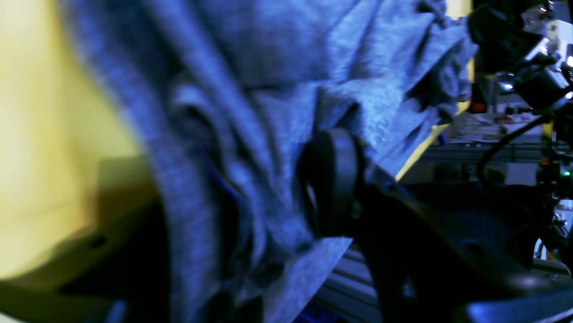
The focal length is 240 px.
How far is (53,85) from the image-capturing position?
0.07 meters

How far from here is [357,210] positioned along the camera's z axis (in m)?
0.09

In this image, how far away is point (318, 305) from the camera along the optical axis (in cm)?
31.0
